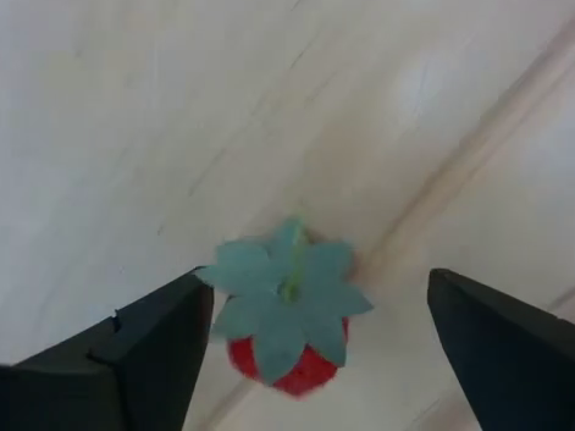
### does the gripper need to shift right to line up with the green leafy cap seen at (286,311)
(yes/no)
no

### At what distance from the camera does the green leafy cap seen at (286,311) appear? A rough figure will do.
~98mm

